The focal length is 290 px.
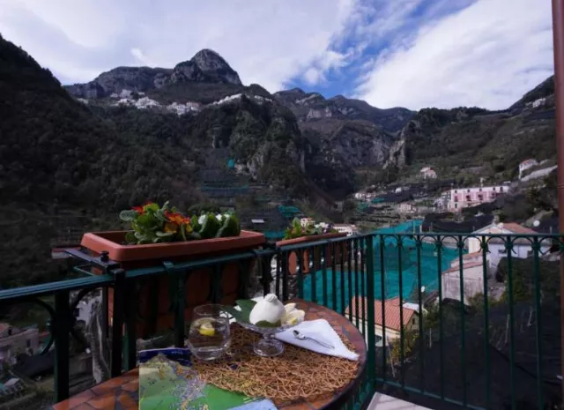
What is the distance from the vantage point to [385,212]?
37.5m

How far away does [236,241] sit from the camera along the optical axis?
1270mm

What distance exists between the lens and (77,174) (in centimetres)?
2991

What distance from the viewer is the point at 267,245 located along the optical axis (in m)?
1.40

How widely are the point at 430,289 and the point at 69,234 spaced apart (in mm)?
25075

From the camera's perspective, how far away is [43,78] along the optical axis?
36.2m

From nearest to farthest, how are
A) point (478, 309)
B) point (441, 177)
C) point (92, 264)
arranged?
point (92, 264) → point (478, 309) → point (441, 177)

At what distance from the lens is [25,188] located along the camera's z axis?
27109 mm

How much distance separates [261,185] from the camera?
45.1 m

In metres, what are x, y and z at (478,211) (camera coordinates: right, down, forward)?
(18.26, 0.57, 26.69)

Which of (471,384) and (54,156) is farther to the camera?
(54,156)

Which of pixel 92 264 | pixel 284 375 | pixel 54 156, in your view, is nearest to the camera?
pixel 284 375

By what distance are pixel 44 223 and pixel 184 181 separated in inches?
663

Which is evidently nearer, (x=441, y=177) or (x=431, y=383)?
(x=431, y=383)

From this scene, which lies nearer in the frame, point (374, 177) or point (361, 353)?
point (361, 353)

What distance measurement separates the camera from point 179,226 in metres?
1.21

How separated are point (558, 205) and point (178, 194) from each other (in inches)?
1313

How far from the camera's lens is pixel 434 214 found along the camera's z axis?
28.6 metres

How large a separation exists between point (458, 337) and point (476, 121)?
58556 millimetres

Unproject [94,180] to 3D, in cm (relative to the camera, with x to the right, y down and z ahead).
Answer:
(-1969, -259, 3027)

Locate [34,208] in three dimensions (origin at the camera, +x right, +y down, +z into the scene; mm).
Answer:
(-22499, 321, 26203)

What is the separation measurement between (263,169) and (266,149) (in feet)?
13.9

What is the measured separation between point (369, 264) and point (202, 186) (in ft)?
129
